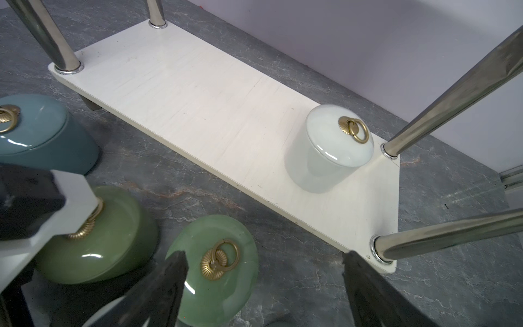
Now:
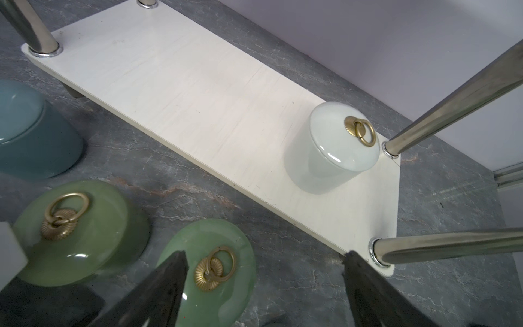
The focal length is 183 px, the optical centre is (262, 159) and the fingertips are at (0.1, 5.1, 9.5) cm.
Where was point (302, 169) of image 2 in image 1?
[302, 169]
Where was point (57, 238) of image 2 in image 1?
[75, 238]
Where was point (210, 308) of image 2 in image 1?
[216, 297]
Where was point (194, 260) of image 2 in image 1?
[200, 253]
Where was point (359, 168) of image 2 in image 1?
[354, 164]
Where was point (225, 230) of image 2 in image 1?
[229, 225]
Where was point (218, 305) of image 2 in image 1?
[222, 294]
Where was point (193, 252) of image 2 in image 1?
[198, 247]
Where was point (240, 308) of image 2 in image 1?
[243, 300]
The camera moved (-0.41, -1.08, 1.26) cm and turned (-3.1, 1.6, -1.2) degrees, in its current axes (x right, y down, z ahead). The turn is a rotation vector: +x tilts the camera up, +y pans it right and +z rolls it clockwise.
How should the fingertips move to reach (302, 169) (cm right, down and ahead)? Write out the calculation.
In image 1: (302, 169)
Lens distortion: small
With the camera's turn undone = (302, 169) rotated by (3.1, -1.6, 1.2) degrees = (297, 160)
Shift in y = 160 - 169 = -9 px, too small to triangulate
Depth ≈ 19.5 cm
Right of the camera = (x - centre x) · depth / focal length = (302 - 262) · 19.5 / 183 = 4.3 cm
Down from the camera = (y - centre y) · depth / focal length = (169 - 159) · 19.5 / 183 = 1.1 cm
From the fingertips = (right, down, depth) - fingertips = (4.3, 1.1, 19.5) - (0.1, 5.1, 9.5) = (4.2, -4.0, 10.0) cm
Between the fingers? no
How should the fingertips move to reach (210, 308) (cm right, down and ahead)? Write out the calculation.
In image 1: (216, 297)
Lens distortion: small
With the camera's turn undone = (216, 297) rotated by (3.1, -1.6, 1.2) degrees = (210, 282)
Shift in y = 282 - 308 = -26 px
Pixels from centre = 282 - 159 = 123 px
Depth = (focal length · move down - pixels from centre · move ahead) / shift = (183 · (-1.08) - 123 · 1.26) / (-26) = (-197.64 - 154.98) / (-26) = -352.62 / (-26) = 13.6 cm
Right of the camera ≈ -3.9 cm
Down from the camera ≈ 10.3 cm
From the fingertips = (right, down, depth) - fingertips = (-3.9, 10.3, 13.6) - (0.1, 5.1, 9.5) = (-4.0, 5.2, 4.1) cm
Between the fingers? no
